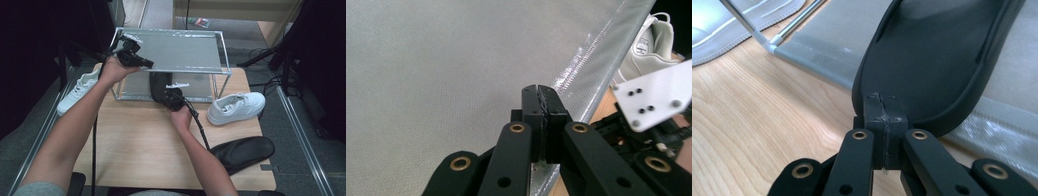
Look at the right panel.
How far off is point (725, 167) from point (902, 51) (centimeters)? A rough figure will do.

19 centimeters.

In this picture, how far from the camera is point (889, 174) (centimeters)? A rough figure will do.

12 centimeters.

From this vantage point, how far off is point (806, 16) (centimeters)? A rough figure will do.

27 centimeters.

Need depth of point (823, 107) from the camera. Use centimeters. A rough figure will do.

18 centimeters.

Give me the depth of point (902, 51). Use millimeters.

133 millimeters.

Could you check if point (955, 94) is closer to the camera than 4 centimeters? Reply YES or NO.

NO.

